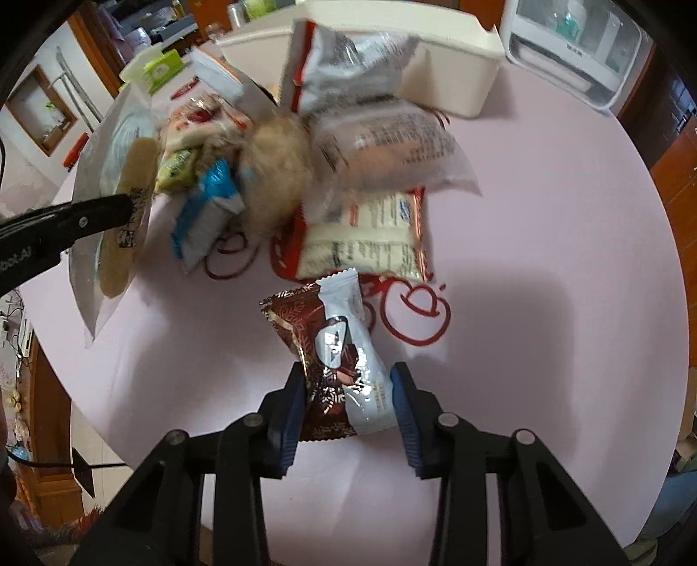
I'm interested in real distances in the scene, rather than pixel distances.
> Now find how far the point at (562, 213) is from the point at (559, 258). Roughly is fine. Reply in plain English.
Straight-line distance, the point at (559, 258) to the point at (562, 213): 2 inches.
> What's the depth to the point at (559, 258)? Roughly is fine. Answer in a sentence.
From where the picture was taken, the point at (559, 258) is about 6 inches away.
> How far is the point at (226, 436) from where the picture was taken? Roughly is fine. Tell me briefly.
The depth of the point at (226, 436) is 3 inches.
> Estimate the camera's range to the point at (562, 213). Roughly is fine. Answer in a sentence.
Seen from the camera, the point at (562, 213) lies at a depth of 7 inches.
> What's the distance from my viewpoint to the point at (307, 462)? Roughly is fine. Answer in a sentence.
The camera sees the point at (307, 462) at a depth of 5 inches.
